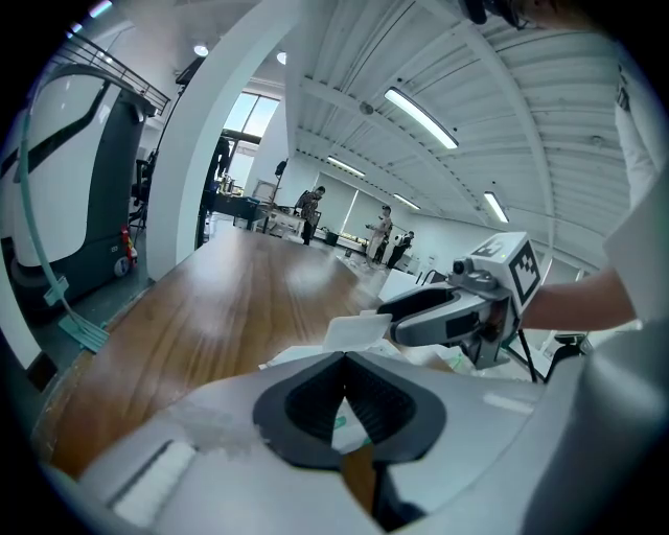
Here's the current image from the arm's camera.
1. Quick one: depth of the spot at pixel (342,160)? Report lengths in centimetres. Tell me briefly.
About 410 cm from the camera.
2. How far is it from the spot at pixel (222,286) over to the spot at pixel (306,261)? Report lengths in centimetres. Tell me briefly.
Just about 39 cm.
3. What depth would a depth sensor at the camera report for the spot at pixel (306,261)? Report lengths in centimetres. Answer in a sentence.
I'd estimate 65 cm.
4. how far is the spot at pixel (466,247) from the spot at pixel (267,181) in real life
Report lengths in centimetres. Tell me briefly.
Estimated: 671 cm.
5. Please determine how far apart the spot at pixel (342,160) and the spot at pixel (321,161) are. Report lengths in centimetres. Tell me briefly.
Looks like 112 cm.
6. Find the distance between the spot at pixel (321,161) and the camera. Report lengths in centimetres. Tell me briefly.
Depth: 479 cm.
